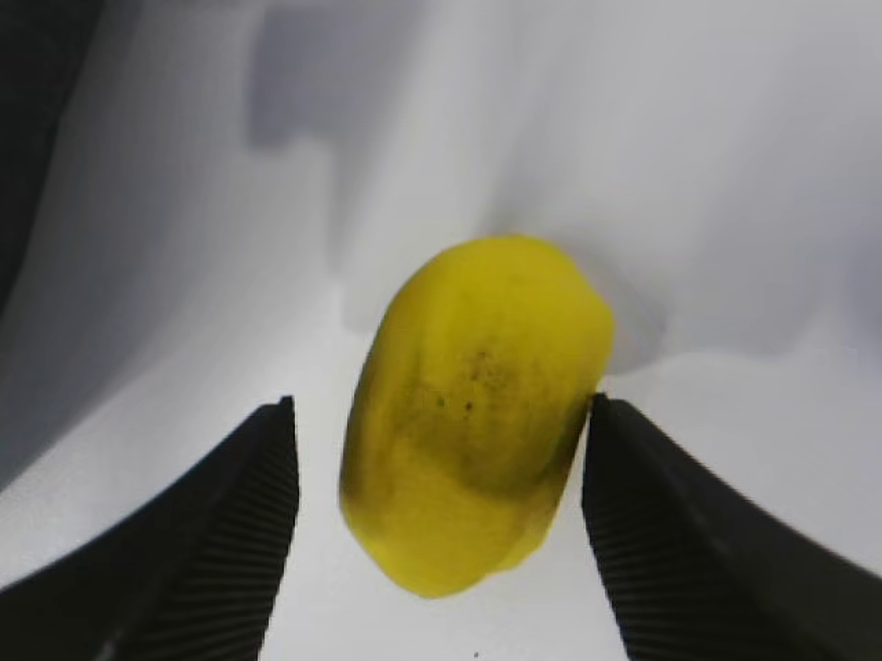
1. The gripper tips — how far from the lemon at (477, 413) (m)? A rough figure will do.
0.01 m
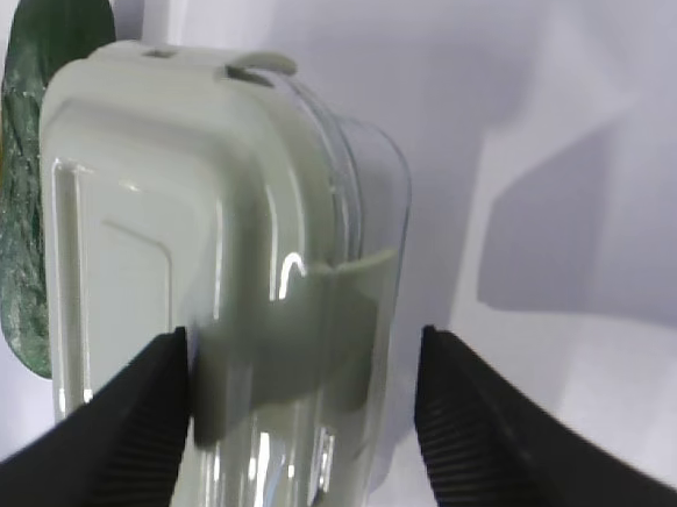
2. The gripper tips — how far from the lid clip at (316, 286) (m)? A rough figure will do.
0.03 m
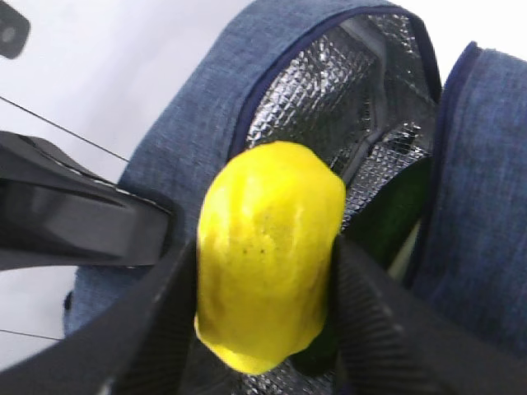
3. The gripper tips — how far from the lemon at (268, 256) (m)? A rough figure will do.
0.02 m
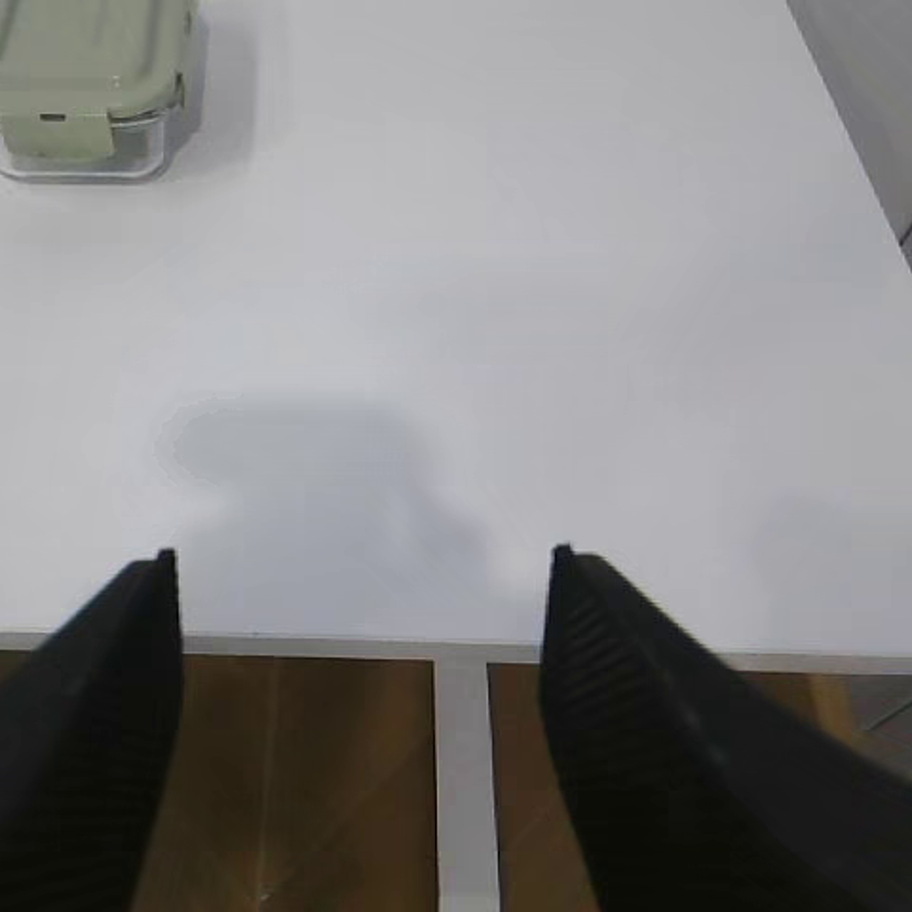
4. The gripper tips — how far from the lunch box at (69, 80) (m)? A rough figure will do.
0.35 m
